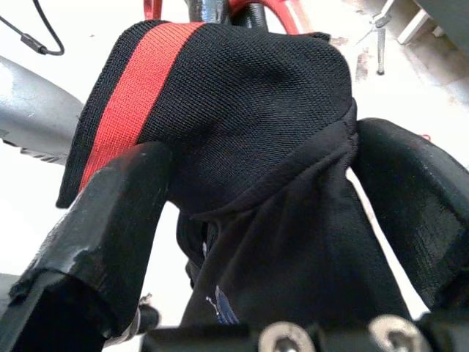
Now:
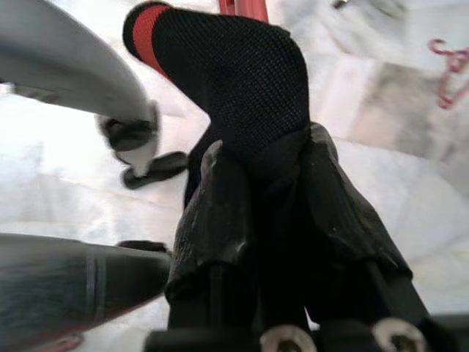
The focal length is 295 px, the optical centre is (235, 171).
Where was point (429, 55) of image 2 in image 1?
hidden
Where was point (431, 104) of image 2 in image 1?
hidden
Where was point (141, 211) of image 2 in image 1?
hidden
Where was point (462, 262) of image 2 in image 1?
hidden
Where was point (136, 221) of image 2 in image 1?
hidden
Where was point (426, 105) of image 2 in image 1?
hidden
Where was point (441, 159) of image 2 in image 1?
hidden
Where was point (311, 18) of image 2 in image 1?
hidden
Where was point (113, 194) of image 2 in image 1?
hidden
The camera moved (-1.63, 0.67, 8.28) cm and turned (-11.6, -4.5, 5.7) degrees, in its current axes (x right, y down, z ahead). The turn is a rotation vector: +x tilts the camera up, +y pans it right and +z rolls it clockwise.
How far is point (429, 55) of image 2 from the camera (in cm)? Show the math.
Same point in image 1: hidden, so can't triangulate
Depth by eye ≈ 92.3 cm
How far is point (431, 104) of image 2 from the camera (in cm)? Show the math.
Same point in image 1: hidden, so can't triangulate
Depth by eye ≈ 89.0 cm
